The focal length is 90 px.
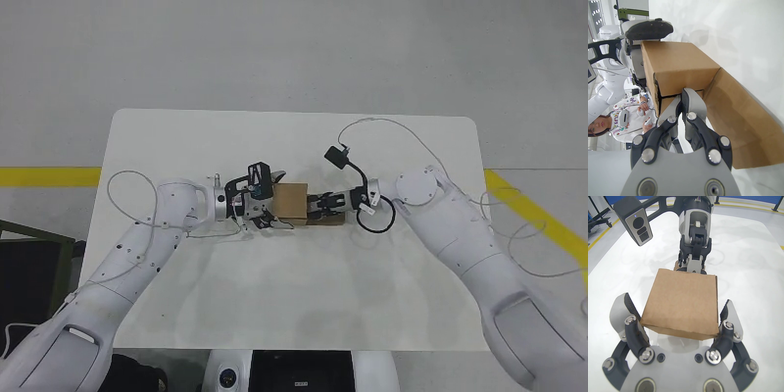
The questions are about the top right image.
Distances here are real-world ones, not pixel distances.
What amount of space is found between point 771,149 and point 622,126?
979 millimetres

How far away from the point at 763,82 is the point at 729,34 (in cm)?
5.7

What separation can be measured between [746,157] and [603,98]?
56.7cm

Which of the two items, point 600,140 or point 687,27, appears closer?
point 687,27

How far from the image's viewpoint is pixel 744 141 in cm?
9.1

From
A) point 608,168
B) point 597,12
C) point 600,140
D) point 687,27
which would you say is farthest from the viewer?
point 597,12

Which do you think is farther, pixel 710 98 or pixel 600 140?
pixel 600 140

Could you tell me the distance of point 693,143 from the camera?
0.284ft

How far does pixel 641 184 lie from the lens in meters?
0.046

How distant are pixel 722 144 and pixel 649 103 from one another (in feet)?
3.099

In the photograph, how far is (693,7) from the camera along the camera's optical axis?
0.116m

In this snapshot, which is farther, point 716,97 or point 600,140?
point 600,140

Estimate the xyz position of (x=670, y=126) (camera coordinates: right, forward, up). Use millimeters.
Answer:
(-14, 79, -25)

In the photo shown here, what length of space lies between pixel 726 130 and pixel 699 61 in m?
0.091

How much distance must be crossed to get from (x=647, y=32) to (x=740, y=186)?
0.228 m

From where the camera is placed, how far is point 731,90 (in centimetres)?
9.5

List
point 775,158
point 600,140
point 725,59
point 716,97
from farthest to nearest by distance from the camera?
point 600,140
point 716,97
point 725,59
point 775,158

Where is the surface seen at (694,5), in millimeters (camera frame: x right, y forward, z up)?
(12, 114, 133)

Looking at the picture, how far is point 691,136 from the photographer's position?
0.290 feet

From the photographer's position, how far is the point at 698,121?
0.080m

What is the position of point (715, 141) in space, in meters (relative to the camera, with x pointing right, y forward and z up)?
(0.022, 0.066, -0.032)

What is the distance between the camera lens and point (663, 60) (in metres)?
0.095

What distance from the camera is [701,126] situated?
0.249 feet
